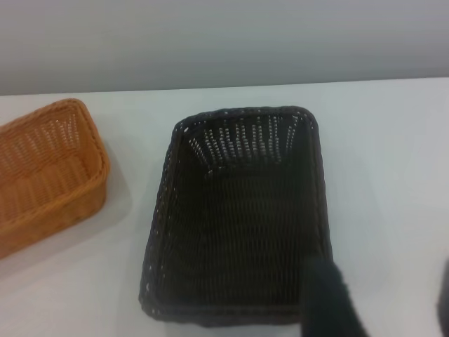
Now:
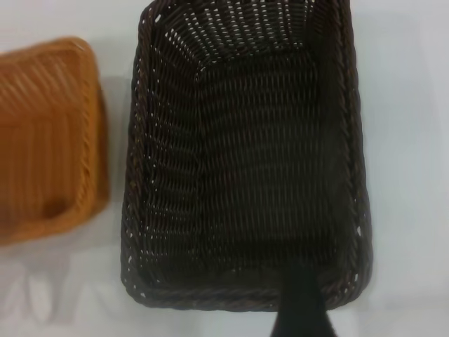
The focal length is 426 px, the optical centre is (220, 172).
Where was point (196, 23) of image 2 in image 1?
[211, 137]
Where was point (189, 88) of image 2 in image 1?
[199, 182]
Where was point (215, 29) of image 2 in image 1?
[224, 143]
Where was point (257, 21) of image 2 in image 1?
[254, 140]
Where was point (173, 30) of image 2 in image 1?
[195, 139]
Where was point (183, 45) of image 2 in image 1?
[200, 150]
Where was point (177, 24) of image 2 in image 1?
[198, 135]
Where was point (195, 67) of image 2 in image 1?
[205, 168]
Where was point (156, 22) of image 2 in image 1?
[184, 131]
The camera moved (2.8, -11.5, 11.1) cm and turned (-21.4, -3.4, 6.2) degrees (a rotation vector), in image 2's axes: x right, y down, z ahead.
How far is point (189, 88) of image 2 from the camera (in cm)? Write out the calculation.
Match in image 1: (199, 182)
Lens distortion: small
With the camera's turn undone = (199, 182) rotated by (21.4, 3.4, -6.2) degrees = (216, 18)
Disparity in y = 18 - 88 = -70 px
Pixels from centre = 18 - 172 = -154 px
Depth = (focal length * move down - pixels from centre * move ahead) / disparity = (426 * (-11.5) - (-154) * 11.1) / (-70) = (-4899 - (-1709.4)) / (-70) = -3189.6 / (-70) = 45.6 cm
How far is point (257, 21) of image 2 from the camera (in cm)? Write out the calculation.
Match in image 1: (254, 140)
Lens distortion: small
With the camera's turn undone = (254, 140) rotated by (21.4, 3.4, -6.2) degrees = (272, -39)
Disparity in y = -39 - 21 = -60 px
Pixels from centre = -39 - 172 = -211 px
Depth = (focal length * move down - pixels from centre * move ahead) / disparity = (426 * (-11.5) - (-211) * 11.1) / (-60) = (-4899 - (-2342.1)) / (-60) = -2556.9 / (-60) = 42.6 cm
